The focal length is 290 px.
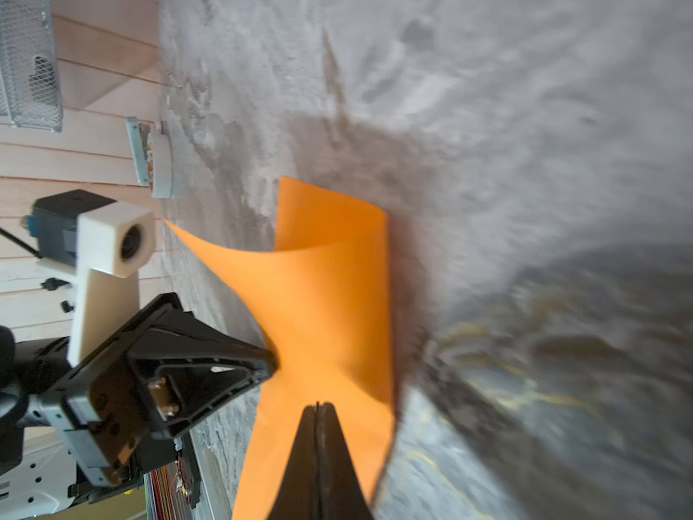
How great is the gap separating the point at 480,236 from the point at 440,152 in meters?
0.03

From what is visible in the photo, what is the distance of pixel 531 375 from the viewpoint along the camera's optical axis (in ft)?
0.25

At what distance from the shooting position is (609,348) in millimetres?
65

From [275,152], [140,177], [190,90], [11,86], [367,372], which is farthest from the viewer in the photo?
[140,177]

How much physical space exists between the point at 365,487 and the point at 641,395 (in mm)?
105

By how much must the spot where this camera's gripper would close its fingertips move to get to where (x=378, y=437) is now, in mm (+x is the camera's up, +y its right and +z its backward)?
(-16, 20, -22)

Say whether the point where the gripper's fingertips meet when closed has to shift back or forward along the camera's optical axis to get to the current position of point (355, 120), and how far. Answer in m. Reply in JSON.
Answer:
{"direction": "forward", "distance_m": 0.020}

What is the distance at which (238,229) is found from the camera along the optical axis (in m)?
0.22

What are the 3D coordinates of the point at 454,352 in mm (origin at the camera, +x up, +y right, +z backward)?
(-26, 32, -91)

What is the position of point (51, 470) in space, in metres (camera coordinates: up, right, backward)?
(-0.243, -0.366, -0.330)

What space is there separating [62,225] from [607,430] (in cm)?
21.2

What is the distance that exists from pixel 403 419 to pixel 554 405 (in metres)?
0.05

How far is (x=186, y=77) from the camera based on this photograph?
31.1 cm

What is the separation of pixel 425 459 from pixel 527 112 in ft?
0.34

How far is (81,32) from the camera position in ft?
1.37

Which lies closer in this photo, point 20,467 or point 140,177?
point 20,467

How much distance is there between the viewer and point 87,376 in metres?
0.13

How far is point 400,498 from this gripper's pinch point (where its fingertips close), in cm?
4.8

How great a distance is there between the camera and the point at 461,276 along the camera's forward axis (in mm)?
88

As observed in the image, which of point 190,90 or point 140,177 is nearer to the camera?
point 190,90

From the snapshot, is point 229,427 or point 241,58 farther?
point 229,427

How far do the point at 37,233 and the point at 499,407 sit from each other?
0.21 m

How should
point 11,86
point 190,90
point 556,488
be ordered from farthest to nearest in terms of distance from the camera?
point 11,86, point 190,90, point 556,488

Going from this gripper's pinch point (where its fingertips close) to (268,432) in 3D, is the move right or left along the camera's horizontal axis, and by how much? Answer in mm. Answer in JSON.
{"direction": "left", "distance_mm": 46}

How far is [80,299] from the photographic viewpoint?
0.14 meters

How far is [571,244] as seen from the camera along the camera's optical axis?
68 millimetres

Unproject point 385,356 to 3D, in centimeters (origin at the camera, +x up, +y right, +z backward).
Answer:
(-3.4, 1.4, -11.0)
